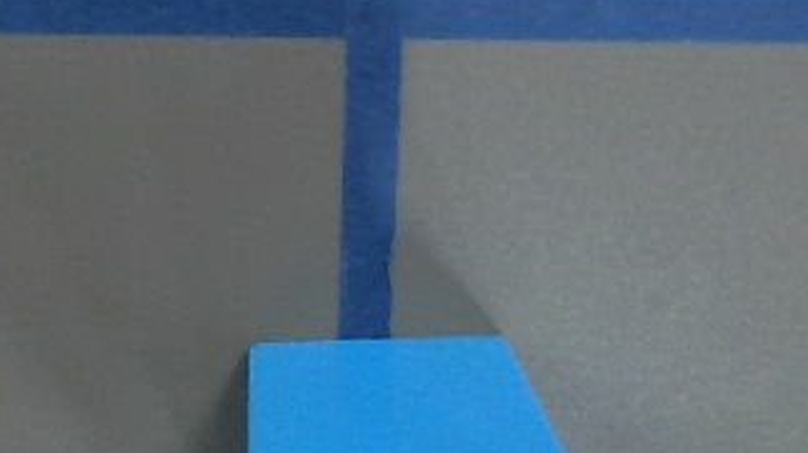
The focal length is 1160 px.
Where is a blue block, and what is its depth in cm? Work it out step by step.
Location: (361, 424)
Endpoints: (251, 424), (551, 426)
Apparent span = sqrt((551 - 251)^2 + (426 - 424)^2) = 300 px
True span ≈ 4.8 cm
Depth = focal length * true span / apparent span = 1160 * 4.8 / 300 = 18.6 cm
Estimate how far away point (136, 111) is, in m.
0.204
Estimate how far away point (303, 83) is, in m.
0.205
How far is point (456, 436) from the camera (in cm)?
18.1
